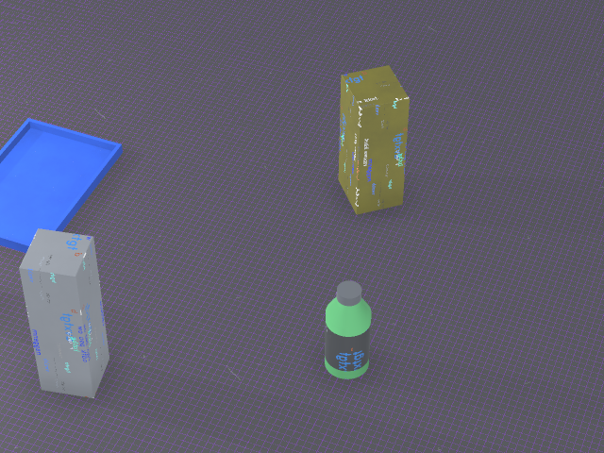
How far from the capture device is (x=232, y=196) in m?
2.099

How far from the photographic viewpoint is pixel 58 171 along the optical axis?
213.3cm

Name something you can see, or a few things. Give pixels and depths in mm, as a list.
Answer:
- box (65,311): 1731 mm
- tray (48,178): 2121 mm

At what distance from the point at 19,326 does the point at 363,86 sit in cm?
54.7

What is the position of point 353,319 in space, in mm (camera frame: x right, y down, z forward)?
(62, 112, 1791)

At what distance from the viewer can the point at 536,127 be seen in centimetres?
221.0

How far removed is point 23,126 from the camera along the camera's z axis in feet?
7.167

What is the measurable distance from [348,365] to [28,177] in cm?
58.1

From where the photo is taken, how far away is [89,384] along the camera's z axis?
71.48 inches

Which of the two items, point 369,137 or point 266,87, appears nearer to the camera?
point 369,137

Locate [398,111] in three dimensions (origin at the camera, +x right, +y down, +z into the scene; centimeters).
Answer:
(12.7, -15.1, 196.6)

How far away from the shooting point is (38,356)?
1.798m

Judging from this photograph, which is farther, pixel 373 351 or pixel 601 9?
pixel 601 9

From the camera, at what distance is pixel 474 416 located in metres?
1.814

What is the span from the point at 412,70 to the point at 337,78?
119mm

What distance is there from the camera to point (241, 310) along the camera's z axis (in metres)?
1.940

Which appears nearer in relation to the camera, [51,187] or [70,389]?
[70,389]

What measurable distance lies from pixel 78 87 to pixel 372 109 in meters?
0.546
